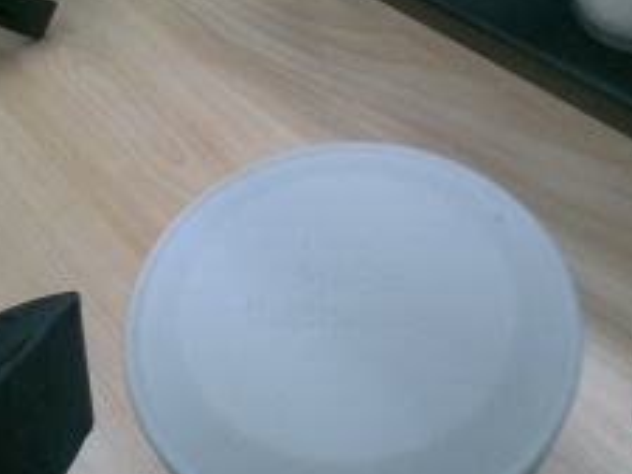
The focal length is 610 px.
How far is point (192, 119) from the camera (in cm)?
28.9
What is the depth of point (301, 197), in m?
0.09
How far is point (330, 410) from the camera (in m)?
0.07
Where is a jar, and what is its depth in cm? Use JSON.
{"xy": [352, 357], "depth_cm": 7.1}
